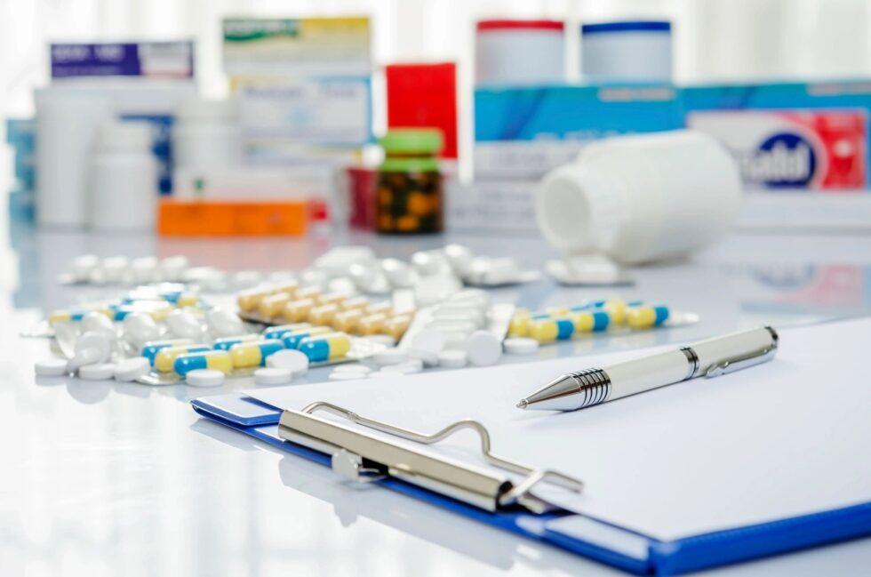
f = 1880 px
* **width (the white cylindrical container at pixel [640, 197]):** 7.3cm
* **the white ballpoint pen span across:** 1.3cm
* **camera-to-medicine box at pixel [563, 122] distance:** 127.9cm
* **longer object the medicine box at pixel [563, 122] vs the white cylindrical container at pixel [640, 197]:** the medicine box
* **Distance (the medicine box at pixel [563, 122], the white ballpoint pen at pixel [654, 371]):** 57.7cm
